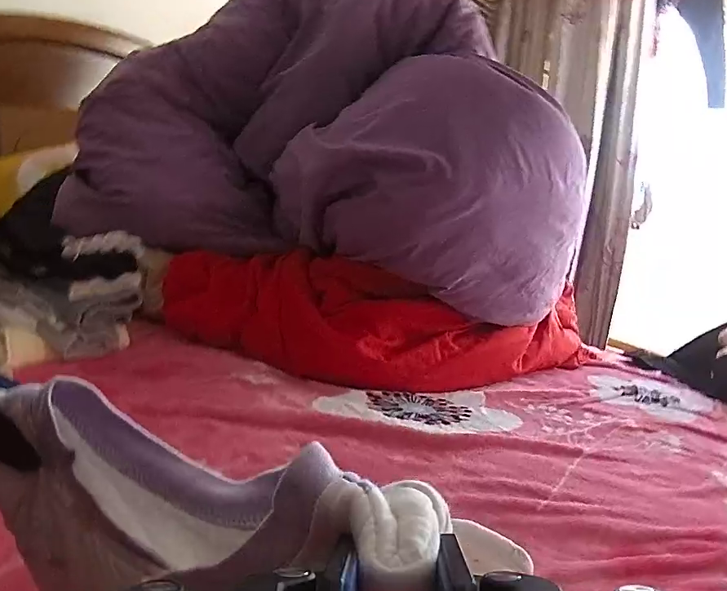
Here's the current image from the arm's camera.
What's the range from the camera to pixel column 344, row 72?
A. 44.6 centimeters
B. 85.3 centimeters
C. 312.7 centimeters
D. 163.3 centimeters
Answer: B. 85.3 centimeters
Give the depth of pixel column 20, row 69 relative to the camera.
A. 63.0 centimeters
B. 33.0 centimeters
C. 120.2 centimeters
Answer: C. 120.2 centimeters
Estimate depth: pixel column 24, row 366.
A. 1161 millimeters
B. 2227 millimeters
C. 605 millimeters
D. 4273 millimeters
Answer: C. 605 millimeters
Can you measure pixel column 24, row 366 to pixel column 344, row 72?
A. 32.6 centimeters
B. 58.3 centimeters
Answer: B. 58.3 centimeters
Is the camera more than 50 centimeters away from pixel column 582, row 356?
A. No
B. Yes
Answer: B. Yes
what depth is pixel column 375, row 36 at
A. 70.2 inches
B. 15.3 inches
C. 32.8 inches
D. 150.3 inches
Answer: C. 32.8 inches
